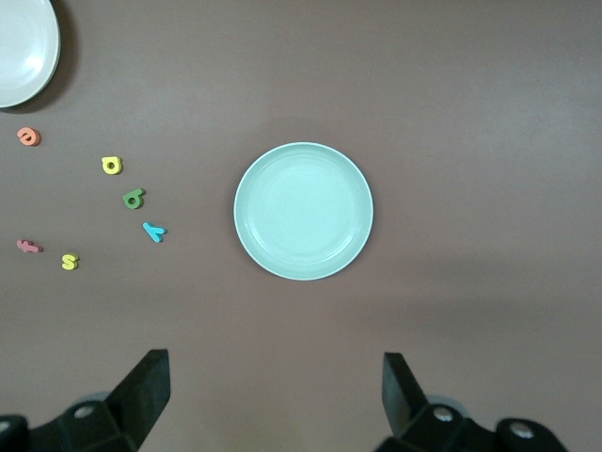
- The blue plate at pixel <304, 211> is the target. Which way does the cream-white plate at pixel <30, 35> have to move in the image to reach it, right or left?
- Right
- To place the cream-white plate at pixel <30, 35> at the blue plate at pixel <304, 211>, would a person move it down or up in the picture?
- Down
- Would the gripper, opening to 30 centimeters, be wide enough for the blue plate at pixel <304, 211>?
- Yes
